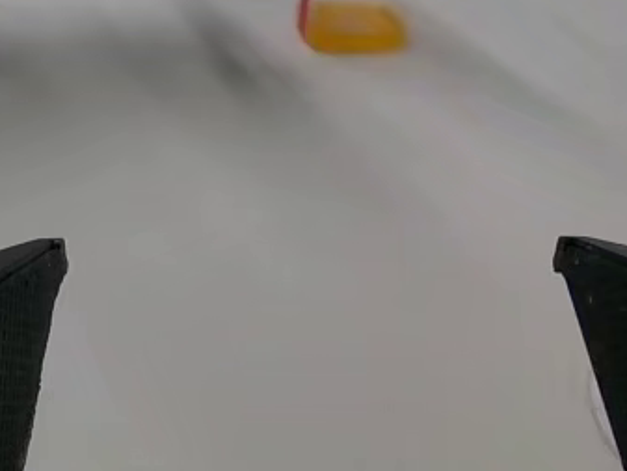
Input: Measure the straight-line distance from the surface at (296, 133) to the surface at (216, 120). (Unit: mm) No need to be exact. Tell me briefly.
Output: 35 millimetres or so.
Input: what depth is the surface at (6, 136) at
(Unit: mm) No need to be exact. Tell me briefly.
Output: It's 290 millimetres away.
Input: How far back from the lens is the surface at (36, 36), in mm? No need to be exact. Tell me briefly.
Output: About 356 millimetres from the camera.
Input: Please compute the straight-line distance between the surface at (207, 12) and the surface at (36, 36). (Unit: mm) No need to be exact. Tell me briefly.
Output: That's roughly 96 millimetres.
